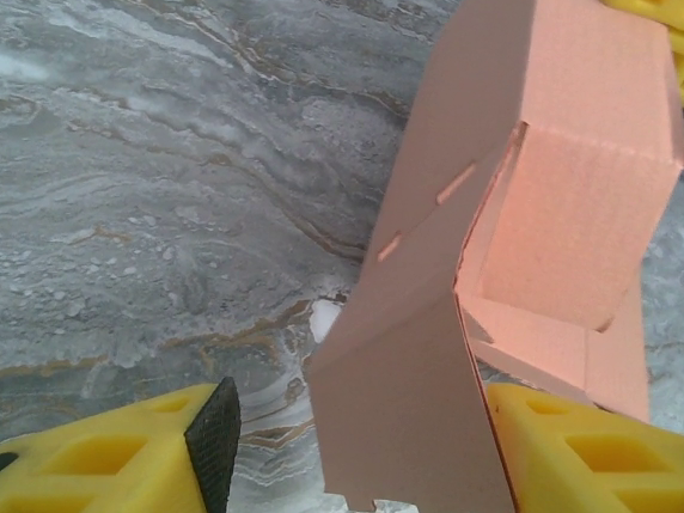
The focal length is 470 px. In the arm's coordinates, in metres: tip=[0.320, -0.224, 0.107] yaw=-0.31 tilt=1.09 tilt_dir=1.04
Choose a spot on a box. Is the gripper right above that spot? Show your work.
Box: pixel (404, 414)
Where the gripper would land: (256, 470)
Gap right in the picture ≈ 0.009 m
Gap up in the picture ≈ 0.000 m
Picture right, in the arm's axes = (cos(yaw), sin(yaw)) = (cos(-0.31), sin(-0.31)) = (0.952, -0.305)
Picture up, in the arm's axes = (-sin(yaw), cos(yaw)) = (0.305, 0.952)
Move = gap right × picture right + gap up × picture up = 0.009 × (0.952, -0.305) + 0.000 × (0.305, 0.952) = (0.009, -0.003) m
New position = tip + move = (0.320, -0.224) + (0.009, -0.003) = (0.329, -0.227) m
Distance to move = √(0.009² + (-0.003)²) = 0.009 m
Lined up (within 0.02 m)? 0.009 < 0.02, so yes
